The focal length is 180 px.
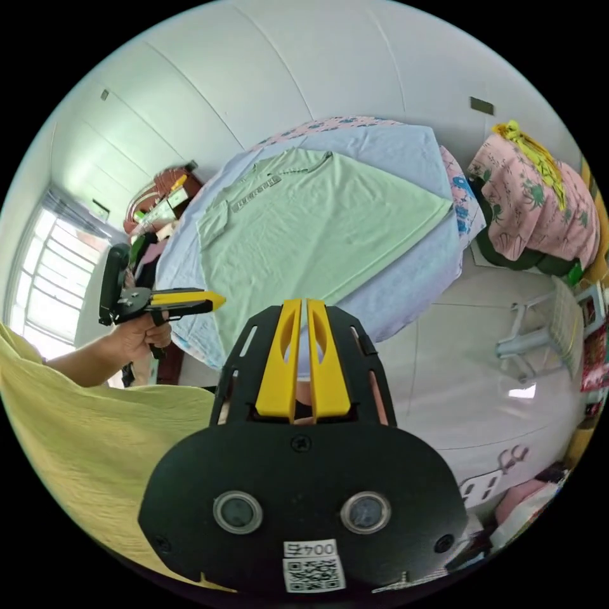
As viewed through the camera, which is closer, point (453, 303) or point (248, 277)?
point (248, 277)

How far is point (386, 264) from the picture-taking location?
30.4cm

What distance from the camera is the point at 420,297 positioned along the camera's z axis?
272mm

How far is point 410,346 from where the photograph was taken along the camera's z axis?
3.095ft

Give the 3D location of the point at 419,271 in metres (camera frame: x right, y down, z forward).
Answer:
(0.208, -0.068, 0.278)

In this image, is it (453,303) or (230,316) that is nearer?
(230,316)

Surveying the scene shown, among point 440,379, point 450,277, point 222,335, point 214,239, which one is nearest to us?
point 450,277

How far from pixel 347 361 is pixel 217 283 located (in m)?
0.469

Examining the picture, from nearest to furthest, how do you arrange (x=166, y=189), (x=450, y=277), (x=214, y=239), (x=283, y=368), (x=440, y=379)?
1. (x=283, y=368)
2. (x=450, y=277)
3. (x=214, y=239)
4. (x=440, y=379)
5. (x=166, y=189)

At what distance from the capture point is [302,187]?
45.9 cm

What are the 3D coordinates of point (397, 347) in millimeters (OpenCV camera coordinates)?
(561, 236, 975)

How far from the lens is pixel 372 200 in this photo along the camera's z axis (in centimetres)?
35.8

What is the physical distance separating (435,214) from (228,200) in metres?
0.728

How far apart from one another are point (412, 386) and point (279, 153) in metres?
1.401

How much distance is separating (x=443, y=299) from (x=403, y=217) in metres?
0.928

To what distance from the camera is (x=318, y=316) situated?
0.335ft

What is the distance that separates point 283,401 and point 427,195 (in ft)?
1.597

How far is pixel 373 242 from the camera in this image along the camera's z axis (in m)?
0.327

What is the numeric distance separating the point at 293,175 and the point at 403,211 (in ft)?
1.308

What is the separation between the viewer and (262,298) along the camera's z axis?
1.248ft

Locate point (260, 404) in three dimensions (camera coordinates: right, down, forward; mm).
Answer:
(-17, 36, 60)

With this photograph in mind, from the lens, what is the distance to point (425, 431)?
736mm
